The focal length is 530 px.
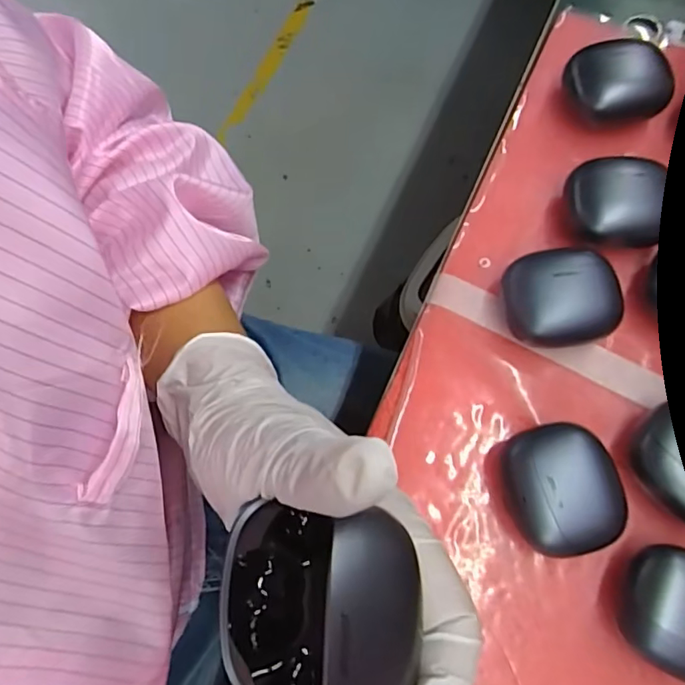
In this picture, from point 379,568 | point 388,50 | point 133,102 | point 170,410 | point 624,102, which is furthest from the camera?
point 388,50

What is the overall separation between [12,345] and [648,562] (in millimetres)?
257

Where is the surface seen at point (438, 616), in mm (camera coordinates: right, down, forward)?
(26, 75, 146)

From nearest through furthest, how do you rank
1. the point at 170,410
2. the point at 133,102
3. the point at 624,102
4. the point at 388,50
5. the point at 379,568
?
the point at 379,568
the point at 170,410
the point at 133,102
the point at 624,102
the point at 388,50

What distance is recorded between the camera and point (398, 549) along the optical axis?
0.465 ft

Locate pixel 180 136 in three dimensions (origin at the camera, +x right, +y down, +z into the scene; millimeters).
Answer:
(-80, -101, 262)

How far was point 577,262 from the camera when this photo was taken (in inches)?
10.24

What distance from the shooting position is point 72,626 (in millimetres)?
158

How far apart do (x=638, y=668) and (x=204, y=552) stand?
0.23 m

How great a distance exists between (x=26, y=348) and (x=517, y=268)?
0.22 meters

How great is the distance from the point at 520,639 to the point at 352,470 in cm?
18.4

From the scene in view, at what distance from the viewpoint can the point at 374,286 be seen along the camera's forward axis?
3.617ft

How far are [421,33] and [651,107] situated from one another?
110.6 cm

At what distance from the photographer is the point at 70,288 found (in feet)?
0.45

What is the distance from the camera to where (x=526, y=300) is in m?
0.26

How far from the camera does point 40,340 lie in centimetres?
13.3

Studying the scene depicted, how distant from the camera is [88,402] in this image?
148 mm

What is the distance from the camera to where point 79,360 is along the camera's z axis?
14.1 centimetres

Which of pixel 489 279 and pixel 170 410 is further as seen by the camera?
pixel 489 279

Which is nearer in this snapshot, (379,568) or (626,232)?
(379,568)

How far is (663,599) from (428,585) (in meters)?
0.14

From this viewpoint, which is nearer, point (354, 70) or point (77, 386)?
point (77, 386)

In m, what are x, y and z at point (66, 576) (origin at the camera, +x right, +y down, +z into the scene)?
(-0.081, 0.069, 0.156)
